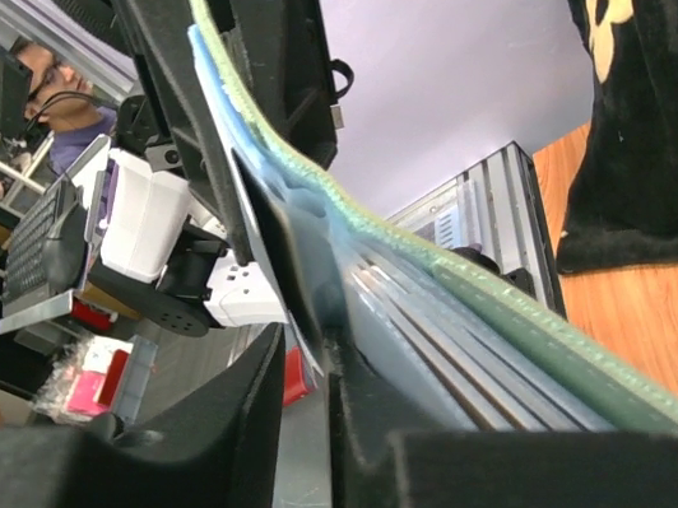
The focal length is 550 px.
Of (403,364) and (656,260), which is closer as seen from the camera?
(403,364)

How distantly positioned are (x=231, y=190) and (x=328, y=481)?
21.73 inches

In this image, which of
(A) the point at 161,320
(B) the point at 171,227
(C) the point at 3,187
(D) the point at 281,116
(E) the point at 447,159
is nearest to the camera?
(D) the point at 281,116

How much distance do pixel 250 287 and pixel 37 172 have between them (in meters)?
4.172

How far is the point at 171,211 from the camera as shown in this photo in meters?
0.413

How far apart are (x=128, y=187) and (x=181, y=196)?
4.1 centimetres

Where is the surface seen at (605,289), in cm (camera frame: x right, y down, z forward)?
(24.2, 3.3, 50.0)

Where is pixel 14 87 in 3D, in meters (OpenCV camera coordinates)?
(-0.336, -0.173, 0.560)

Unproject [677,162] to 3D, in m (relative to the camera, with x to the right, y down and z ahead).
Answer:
(0.252, -0.068, 0.412)

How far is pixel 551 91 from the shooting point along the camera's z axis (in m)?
0.659

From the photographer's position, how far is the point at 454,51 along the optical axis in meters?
0.633

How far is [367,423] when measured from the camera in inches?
3.14

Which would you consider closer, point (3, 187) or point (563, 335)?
point (563, 335)

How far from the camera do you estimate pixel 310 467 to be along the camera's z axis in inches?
25.96

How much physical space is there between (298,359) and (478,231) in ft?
0.971

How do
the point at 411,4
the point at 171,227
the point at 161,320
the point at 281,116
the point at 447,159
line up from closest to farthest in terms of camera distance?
the point at 281,116 → the point at 171,227 → the point at 161,320 → the point at 411,4 → the point at 447,159

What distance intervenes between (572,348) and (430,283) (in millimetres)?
25

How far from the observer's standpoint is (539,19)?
59.7 cm

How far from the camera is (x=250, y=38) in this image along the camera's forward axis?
0.163 meters

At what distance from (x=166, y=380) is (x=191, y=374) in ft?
1.089

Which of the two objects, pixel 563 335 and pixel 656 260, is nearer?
pixel 563 335

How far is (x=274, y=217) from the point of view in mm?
112

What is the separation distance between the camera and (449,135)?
71.9 centimetres
